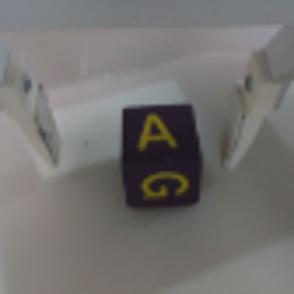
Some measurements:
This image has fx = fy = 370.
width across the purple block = 31 millimetres
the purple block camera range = 154 millimetres
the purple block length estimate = 45 millimetres
